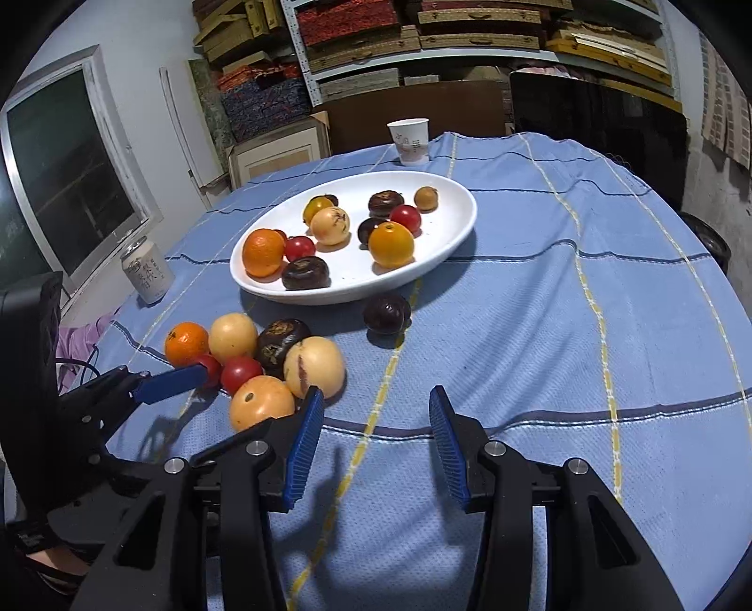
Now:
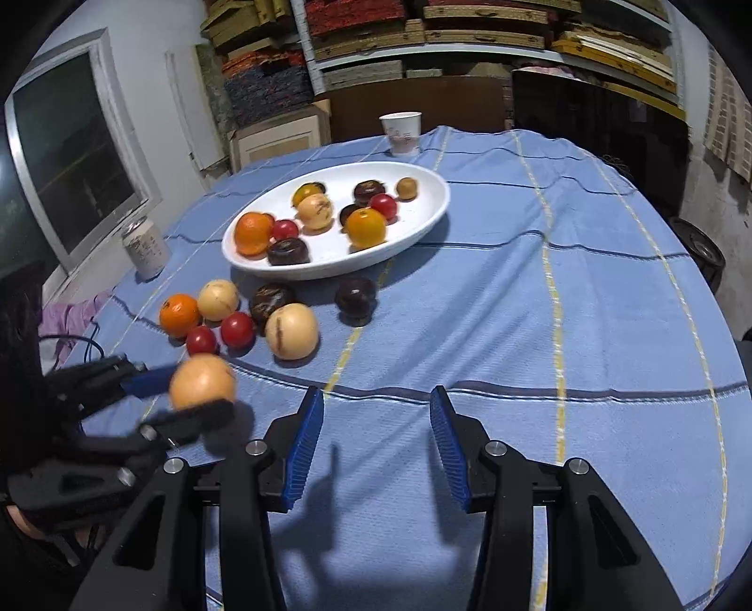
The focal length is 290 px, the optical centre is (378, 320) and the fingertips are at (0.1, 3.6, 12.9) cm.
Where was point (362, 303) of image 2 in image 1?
[395, 329]
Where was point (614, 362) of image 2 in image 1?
[658, 376]
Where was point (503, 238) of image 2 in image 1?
[534, 248]
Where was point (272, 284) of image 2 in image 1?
[287, 317]
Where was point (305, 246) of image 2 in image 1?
[325, 266]
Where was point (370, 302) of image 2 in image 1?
[404, 327]
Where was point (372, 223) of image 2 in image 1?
[401, 238]
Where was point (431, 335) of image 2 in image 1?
[477, 362]
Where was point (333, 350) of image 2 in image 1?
[368, 385]
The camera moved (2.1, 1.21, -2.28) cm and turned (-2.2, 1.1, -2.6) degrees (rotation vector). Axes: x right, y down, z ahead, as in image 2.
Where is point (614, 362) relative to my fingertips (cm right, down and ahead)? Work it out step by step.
Match in image 1: (658, 376)
Lens distortion: too large to triangulate
Depth by eye ≈ 15.0 cm
Right of the camera ≈ 16.4 cm
Down from the camera ≈ 2.9 cm
Offset = (right, down, depth) − fingertips = (16.4, 2.9, 15.0) − (0.1, 3.6, 12.9) = (16.3, -0.7, 2.1) cm
Between the fingers? no
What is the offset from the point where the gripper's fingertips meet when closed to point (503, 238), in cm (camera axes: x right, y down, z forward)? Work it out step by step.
Match in image 1: (534, 248)
Lens distortion: too large to triangulate
Depth by eye ≈ 25.9 cm
Right of the camera ≈ 12.3 cm
Down from the camera ≈ -8.1 cm
Offset = (right, down, depth) − fingertips = (12.3, -8.1, 25.9) − (0.1, 3.6, 12.9) = (12.2, -11.7, 13.0) cm
Between the fingers? no
